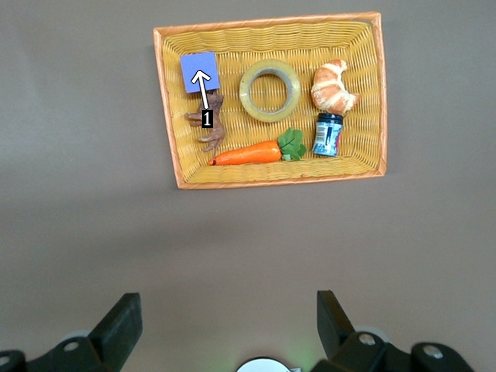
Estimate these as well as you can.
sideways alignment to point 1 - left by 0.072 metres
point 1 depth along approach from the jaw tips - 0.378 metres
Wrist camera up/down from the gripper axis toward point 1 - up
